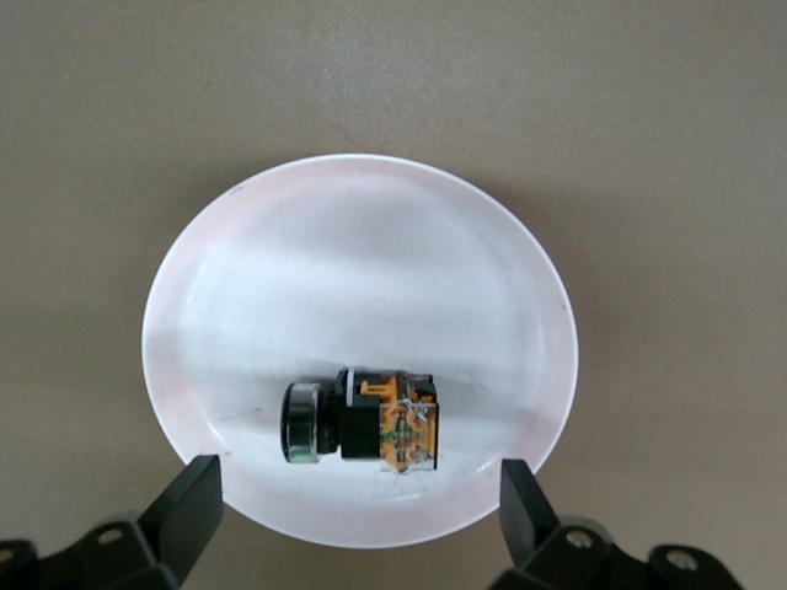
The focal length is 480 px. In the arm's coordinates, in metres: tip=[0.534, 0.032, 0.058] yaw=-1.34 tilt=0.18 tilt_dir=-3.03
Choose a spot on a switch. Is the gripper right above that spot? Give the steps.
Switch: at (363, 423)
Going straight down, the gripper lands at: (371, 417)
Gap right in the image ≈ -0.004 m
Gap up in the image ≈ -0.003 m
Image right, in the arm's axes = (cos(yaw), sin(yaw)) = (cos(-1.34), sin(-1.34)) = (0.229, -0.973)
Image up, in the arm's axes = (-sin(yaw), cos(yaw)) = (0.973, 0.229)
Move = gap right × image right + gap up × image up = -0.004 × (0.229, -0.973) + (-0.003) × (0.973, 0.229) = (-0.004, 0.003) m
Target = tip + move = (0.534, 0.032) + (-0.004, 0.003) = (0.530, 0.035) m
Distance to move = √((-0.004)² + 0.003²) = 0.005 m
Lined up (within 0.02 m)? 0.005 < 0.02, so yes
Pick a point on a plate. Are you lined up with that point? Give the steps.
Plate: at (368, 271)
Going straight down, the gripper lands at: (371, 417)
Gap right in the image ≈ -0.001 m
Gap up in the image ≈ 0.056 m
Image right, in the arm's axes = (cos(yaw), sin(yaw)) = (cos(-1.34), sin(-1.34)) = (0.229, -0.973)
Image up, in the arm's axes = (-sin(yaw), cos(yaw)) = (0.973, 0.229)
Move = gap right × image right + gap up × image up = -0.001 × (0.229, -0.973) + 0.056 × (0.973, 0.229) = (0.054, 0.014) m
Target = tip + move = (0.534, 0.032) + (0.054, 0.014) = (0.588, 0.046) m
Distance to move = √(0.054² + 0.014²) = 0.056 m
Lined up (within 0.02 m)? 0.056 ≥ 0.02, so no
